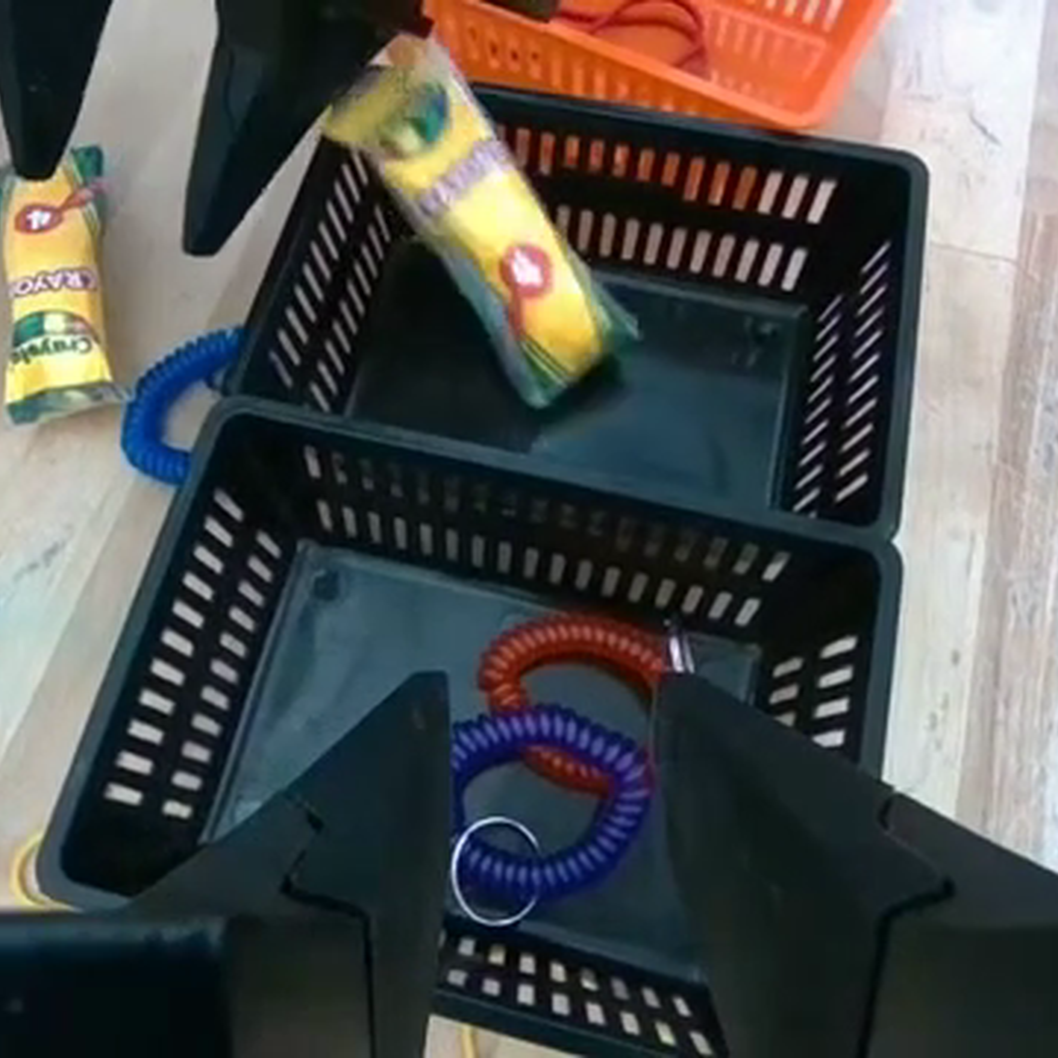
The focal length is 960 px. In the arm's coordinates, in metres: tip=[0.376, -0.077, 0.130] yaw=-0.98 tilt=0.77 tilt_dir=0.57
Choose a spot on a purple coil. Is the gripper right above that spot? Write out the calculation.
Purple coil: at (504, 877)
Going straight down, the gripper lands at: (491, 839)
Offset right in the picture ≈ 0.002 m
Offset up in the picture ≈ -0.009 m
Picture right, in the arm's axes = (cos(yaw), sin(yaw)) = (cos(-0.98), sin(-0.98)) = (0.557, -0.830)
Picture up, in the arm's axes = (-sin(yaw), cos(yaw)) = (0.830, 0.557)
Move = offset right × picture right + offset up × picture up = 0.002 × (0.557, -0.830) + (-0.009) × (0.830, 0.557) = (-0.006, -0.007) m
Goal = tip + move = (0.376, -0.077) + (-0.006, -0.007) = (0.370, -0.084) m
Distance to move = √((-0.006)² + (-0.007)²) = 0.009 m
Lined up (within 0.02 m)? 0.009 < 0.02, so yes
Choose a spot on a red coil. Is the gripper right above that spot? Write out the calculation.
Red coil: at (562, 636)
Going straight down, the gripper lands at: (491, 839)
Offset right in the picture ≈ 0.018 m
Offset up in the picture ≈ 0.048 m
Picture right, in the arm's axes = (cos(yaw), sin(yaw)) = (cos(-0.98), sin(-0.98)) = (0.557, -0.830)
Picture up, in the arm's axes = (-sin(yaw), cos(yaw)) = (0.830, 0.557)
Move = offset right × picture right + offset up × picture up = 0.018 × (0.557, -0.830) + 0.048 × (0.830, 0.557) = (0.050, 0.012) m
Goal = tip + move = (0.376, -0.077) + (0.050, 0.012) = (0.426, -0.065) m
Distance to move = √(0.050² + 0.012²) = 0.051 m
Lined up (within 0.02 m)? 0.051 ≥ 0.02, so no
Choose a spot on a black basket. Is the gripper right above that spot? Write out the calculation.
Black basket: at (747, 230)
Going straight down, the gripper lands at: (491, 839)
Offset right in the picture ≈ 0.073 m
Offset up in the picture ≈ 0.161 m
Picture right, in the arm's axes = (cos(yaw), sin(yaw)) = (cos(-0.98), sin(-0.98)) = (0.557, -0.830)
Picture up, in the arm's axes = (-sin(yaw), cos(yaw)) = (0.830, 0.557)
Move = offset right × picture right + offset up × picture up = 0.073 × (0.557, -0.830) + 0.161 × (0.830, 0.557) = (0.174, 0.029) m
Goal = tip + move = (0.376, -0.077) + (0.174, 0.029) = (0.550, -0.048) m
Distance to move = √(0.174² + 0.029²) = 0.176 m
Lined up (within 0.02 m)? 0.176 ≥ 0.02, so no
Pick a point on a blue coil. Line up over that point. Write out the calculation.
Blue coil: at (198, 362)
Going straight down, the gripper lands at: (491, 839)
Offset right in the picture ≈ -0.085 m
Offset up in the picture ≈ 0.137 m
Picture right, in the arm's axes = (cos(yaw), sin(yaw)) = (cos(-0.98), sin(-0.98)) = (0.557, -0.830)
Picture up, in the arm's axes = (-sin(yaw), cos(yaw)) = (0.830, 0.557)
Move = offset right × picture right + offset up × picture up = -0.085 × (0.557, -0.830) + 0.137 × (0.830, 0.557) = (0.066, 0.147) m
Goal = tip + move = (0.376, -0.077) + (0.066, 0.147) = (0.442, 0.070) m
Distance to move = √(0.066² + 0.147²) = 0.161 m
Lined up already (within 0.02 m)? 0.161 ≥ 0.02, so no
